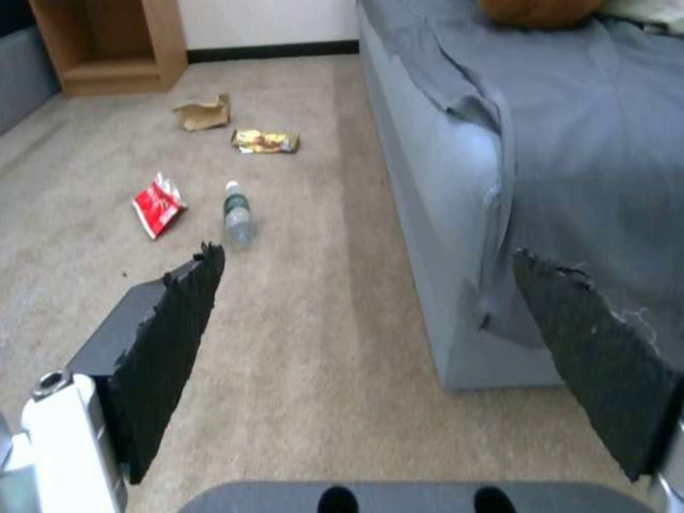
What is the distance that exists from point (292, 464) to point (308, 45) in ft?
5.062

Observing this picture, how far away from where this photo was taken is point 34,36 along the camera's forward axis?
1.299 metres

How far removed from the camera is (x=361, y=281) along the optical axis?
0.672m

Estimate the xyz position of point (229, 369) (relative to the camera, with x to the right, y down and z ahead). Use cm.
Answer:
(-17.9, 13.2, 54.7)

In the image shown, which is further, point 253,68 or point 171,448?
point 253,68

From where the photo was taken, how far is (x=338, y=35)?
1.645 metres

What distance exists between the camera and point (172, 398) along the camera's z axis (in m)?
0.087

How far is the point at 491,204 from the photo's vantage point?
314 mm

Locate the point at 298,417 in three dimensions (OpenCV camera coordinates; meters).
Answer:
(-0.064, 0.171, 0.495)

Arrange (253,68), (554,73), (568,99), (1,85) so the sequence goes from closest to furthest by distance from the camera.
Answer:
(568,99), (554,73), (1,85), (253,68)

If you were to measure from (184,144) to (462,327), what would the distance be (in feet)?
3.138

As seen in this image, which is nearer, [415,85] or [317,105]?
[415,85]

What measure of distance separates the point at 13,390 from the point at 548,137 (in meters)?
0.762

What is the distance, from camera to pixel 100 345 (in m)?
0.073

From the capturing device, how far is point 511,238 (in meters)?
0.319

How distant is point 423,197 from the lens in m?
0.445

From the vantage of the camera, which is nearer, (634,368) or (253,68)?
(634,368)

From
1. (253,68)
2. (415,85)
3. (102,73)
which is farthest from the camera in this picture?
(253,68)

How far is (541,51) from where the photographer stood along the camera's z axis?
0.476 meters

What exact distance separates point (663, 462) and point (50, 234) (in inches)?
40.46

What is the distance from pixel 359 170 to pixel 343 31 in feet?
3.060

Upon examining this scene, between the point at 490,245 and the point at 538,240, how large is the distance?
42 mm

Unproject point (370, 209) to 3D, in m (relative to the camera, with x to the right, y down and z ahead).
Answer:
(0.063, -0.085, 0.828)
